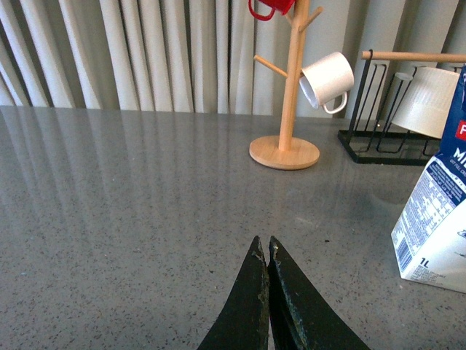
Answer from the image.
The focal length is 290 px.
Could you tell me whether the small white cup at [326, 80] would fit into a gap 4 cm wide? no
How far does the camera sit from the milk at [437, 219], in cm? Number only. 25.9
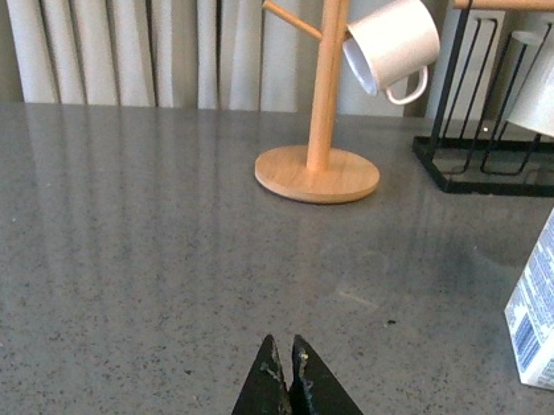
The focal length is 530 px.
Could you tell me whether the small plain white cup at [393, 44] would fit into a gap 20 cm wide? yes
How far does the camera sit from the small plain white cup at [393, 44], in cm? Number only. 46.3
